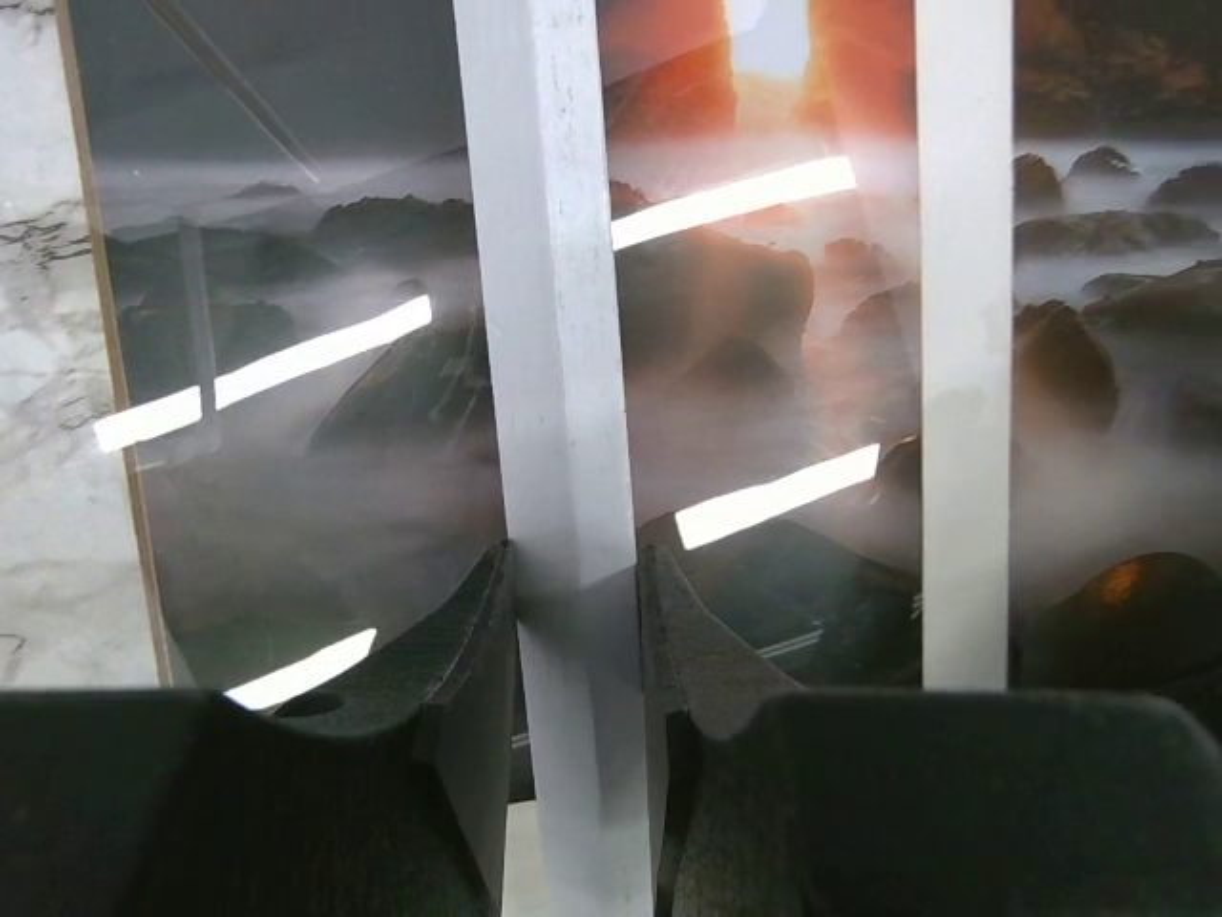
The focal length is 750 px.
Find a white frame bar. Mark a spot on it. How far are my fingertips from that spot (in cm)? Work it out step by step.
Where the fingertips would meet: at (583, 562), depth ≈ 14.9 cm
White frame bar: at (965, 37), depth ≈ 17.8 cm
Ahead = object depth − fingertip depth = 17.8 − 14.9 = 2.9 cm
Right of the fingertips ≈ 9.0 cm
Down from the fingertips ≈ -12.2 cm
Total distance = √(ahead² + right² + down²) = √(2.9² + 9.0² + (-12.2)²) = 15.4 cm
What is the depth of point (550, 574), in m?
0.142
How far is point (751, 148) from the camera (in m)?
0.174
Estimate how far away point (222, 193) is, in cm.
16.0
